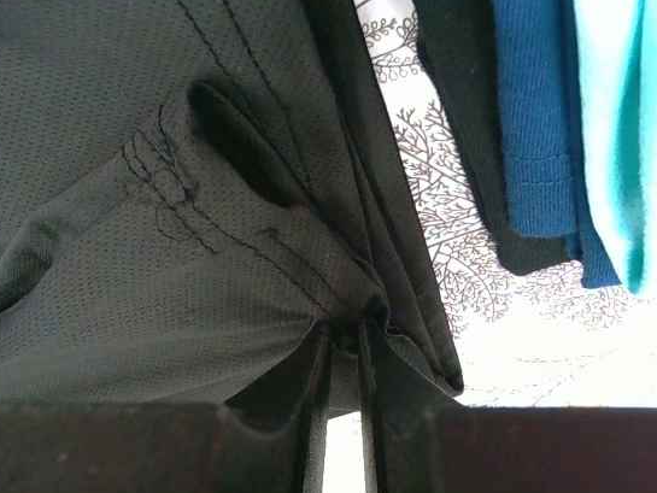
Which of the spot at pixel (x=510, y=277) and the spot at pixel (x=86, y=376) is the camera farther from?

The spot at pixel (x=86, y=376).

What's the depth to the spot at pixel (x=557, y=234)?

10.4 centimetres.

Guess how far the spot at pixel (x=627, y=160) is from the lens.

7.7 centimetres.

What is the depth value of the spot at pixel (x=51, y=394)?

17.3 centimetres.

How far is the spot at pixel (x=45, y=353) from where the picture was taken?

15.0 centimetres.

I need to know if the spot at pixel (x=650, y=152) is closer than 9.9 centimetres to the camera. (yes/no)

Yes.

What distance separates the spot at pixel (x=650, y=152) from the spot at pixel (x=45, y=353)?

16.6 centimetres.

